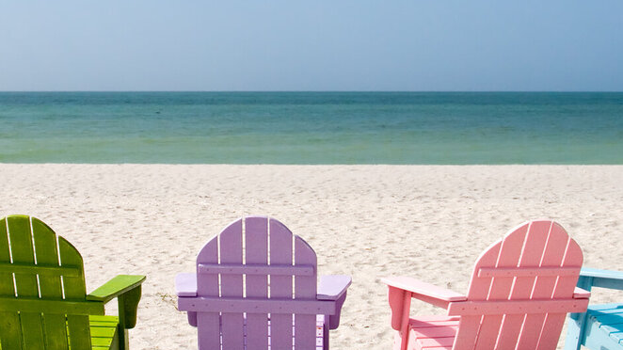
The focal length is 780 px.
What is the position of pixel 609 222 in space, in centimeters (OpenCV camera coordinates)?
(340, 53, 959)

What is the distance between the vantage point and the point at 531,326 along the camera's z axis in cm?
378

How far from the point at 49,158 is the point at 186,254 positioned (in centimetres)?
1409

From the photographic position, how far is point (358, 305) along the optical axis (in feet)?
18.9

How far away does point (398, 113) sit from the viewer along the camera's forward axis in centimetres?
5100

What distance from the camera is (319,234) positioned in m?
8.47

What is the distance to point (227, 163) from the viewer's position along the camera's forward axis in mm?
19515

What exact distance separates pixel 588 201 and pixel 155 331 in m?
8.06

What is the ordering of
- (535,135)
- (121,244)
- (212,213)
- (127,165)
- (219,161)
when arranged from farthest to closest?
1. (535,135)
2. (219,161)
3. (127,165)
4. (212,213)
5. (121,244)

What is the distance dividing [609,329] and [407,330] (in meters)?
1.03

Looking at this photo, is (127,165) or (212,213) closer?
(212,213)

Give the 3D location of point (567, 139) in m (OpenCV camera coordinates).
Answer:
(9.31, -1.35, 30.14)

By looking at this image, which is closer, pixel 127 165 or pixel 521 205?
pixel 521 205

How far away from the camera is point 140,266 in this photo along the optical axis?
6796mm

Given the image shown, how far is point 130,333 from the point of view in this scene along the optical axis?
495 centimetres

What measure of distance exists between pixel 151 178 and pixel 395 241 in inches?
271

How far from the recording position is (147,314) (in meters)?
5.37

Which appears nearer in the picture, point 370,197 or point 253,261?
point 253,261

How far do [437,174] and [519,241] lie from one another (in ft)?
38.0

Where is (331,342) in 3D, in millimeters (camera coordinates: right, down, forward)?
(109, 1005, 4880)

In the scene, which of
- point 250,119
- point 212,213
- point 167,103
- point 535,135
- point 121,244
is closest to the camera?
point 121,244

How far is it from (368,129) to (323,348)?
3186 centimetres

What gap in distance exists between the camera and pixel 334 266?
6994 millimetres
